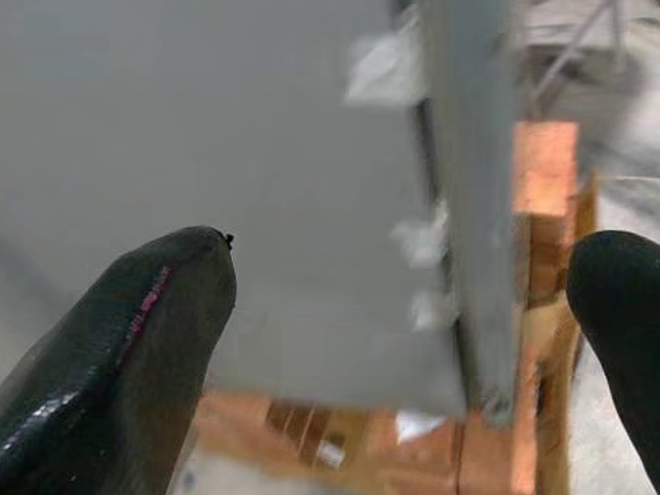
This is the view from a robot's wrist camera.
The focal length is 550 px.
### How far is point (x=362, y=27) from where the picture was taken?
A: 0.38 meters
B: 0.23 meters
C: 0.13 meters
B: 0.23 meters

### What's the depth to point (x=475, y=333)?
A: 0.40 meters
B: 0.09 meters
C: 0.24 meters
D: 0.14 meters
A: 0.40 meters

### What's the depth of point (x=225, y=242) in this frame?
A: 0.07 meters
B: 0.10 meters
B: 0.10 meters

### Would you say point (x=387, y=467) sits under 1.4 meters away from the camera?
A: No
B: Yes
B: Yes

